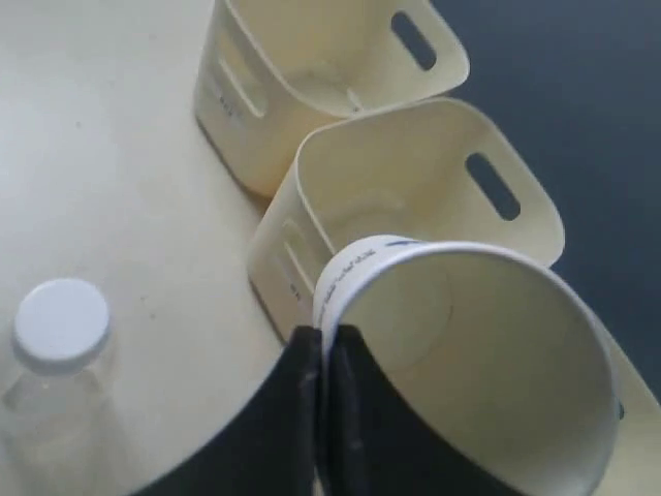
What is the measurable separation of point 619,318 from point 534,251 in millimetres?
389

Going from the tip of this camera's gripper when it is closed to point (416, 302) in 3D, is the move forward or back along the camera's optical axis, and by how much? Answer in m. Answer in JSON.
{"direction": "forward", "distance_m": 0.065}

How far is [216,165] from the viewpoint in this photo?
1.631 ft

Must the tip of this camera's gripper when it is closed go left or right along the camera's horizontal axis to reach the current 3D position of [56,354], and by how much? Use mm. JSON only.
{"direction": "left", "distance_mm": 118}

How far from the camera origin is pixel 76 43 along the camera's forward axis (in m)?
0.50

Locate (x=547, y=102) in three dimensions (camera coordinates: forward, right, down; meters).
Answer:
(0.734, 0.313, -0.175)

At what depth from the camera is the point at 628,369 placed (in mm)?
405

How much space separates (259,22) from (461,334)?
41.3 cm

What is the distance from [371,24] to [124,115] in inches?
11.36

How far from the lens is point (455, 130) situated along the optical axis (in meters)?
0.49

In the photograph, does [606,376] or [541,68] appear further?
[541,68]

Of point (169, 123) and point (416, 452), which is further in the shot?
point (169, 123)

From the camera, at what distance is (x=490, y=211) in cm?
50.3

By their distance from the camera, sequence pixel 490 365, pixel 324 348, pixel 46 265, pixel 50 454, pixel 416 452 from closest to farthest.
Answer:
pixel 416 452 < pixel 324 348 < pixel 490 365 < pixel 50 454 < pixel 46 265

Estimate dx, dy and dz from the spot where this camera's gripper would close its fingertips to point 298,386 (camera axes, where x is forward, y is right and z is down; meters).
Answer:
(-0.032, -0.005, -0.004)

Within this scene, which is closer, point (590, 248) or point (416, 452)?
point (416, 452)

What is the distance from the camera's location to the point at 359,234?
53.0cm

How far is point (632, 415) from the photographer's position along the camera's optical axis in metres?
0.41

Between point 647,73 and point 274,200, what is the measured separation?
528 millimetres

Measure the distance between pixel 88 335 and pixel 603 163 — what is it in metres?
0.69

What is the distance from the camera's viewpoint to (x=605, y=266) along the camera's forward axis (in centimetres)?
73.1

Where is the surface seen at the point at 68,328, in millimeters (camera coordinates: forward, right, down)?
(230, -117, 46)

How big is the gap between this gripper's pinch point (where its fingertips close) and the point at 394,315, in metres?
0.07

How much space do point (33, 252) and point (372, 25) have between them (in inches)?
16.39

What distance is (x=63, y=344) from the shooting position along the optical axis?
226 mm

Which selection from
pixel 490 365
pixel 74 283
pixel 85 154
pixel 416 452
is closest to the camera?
pixel 416 452

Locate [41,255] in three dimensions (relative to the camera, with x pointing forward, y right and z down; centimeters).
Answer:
(38.8, -21.7, 2.3)
